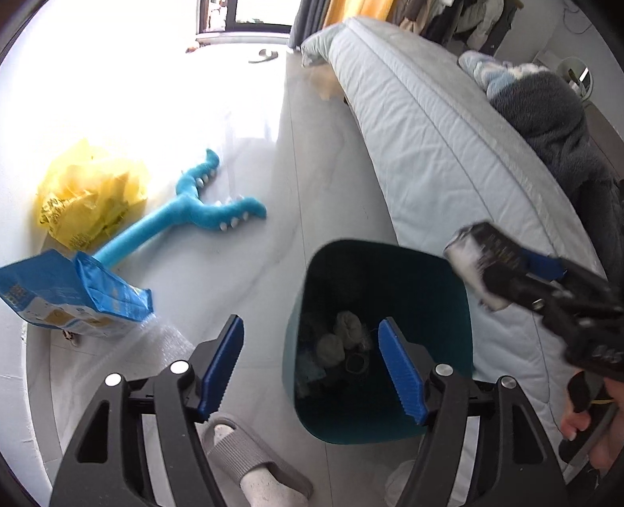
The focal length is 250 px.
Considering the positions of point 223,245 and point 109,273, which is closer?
point 109,273

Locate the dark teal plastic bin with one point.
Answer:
(375, 339)

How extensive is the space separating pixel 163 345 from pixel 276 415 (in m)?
0.27

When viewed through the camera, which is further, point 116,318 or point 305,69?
point 305,69

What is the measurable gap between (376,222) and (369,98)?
0.34 metres

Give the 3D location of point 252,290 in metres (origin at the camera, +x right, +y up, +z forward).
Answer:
(-0.128, -0.080, 0.513)

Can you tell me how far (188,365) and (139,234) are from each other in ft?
1.73

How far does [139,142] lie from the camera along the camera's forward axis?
0.64 metres

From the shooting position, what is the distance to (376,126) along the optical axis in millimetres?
468

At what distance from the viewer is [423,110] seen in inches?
13.60

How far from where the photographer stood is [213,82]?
885 mm

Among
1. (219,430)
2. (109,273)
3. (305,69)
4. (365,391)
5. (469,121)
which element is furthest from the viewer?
(305,69)

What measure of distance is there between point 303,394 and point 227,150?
69.7 cm

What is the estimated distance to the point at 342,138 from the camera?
32.40 inches

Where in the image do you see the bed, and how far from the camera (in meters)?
[451, 160], 0.290 meters

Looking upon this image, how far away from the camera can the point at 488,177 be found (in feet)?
0.79

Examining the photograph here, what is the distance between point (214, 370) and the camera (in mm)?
76

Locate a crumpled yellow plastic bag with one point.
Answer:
[89, 196]

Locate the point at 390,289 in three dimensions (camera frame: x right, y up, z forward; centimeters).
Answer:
(12.5, -5.7, 37.1)

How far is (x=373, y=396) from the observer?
0.42m
